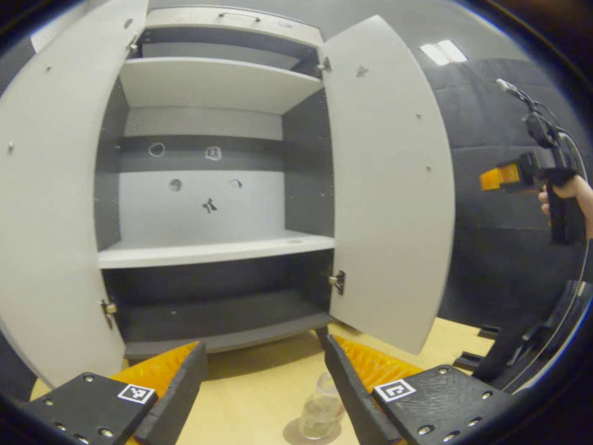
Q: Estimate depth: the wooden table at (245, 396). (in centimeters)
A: 35.2 cm
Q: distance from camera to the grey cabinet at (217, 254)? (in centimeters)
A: 36.7 cm
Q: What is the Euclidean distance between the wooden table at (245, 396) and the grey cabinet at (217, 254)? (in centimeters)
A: 37.7 cm
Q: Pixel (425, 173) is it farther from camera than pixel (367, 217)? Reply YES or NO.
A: NO
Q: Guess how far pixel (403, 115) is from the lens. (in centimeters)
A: 32.3 cm
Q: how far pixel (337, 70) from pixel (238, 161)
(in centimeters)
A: 42.1 cm
